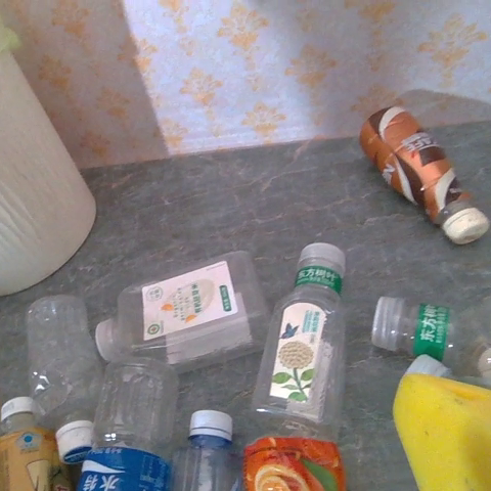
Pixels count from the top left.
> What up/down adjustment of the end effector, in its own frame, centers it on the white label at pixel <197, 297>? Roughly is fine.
The gripper's vertical error to the white label at pixel <197, 297>, expressed in its own frame, is 13 cm down.
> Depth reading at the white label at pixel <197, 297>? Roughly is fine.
The z-distance from the camera to the white label at pixel <197, 297> is 36 cm.
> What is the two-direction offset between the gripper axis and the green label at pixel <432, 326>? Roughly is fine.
Aligning the claw with the green label at pixel <432, 326> in the gripper's own frame takes 17 cm to the right and 10 cm down.
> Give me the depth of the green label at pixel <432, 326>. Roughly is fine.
The distance between the camera and the green label at pixel <432, 326> comes out to 28 cm.
